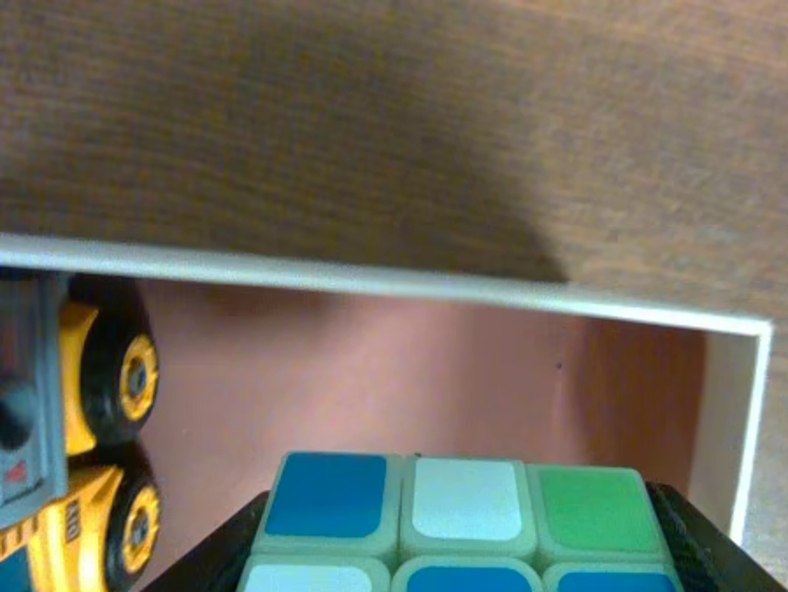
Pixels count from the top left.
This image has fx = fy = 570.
Work out how far the truck seen at [25, 369] is from the camera's viewpoint. A rough figure will do. Say it as you would aloud.
Answer: four inches
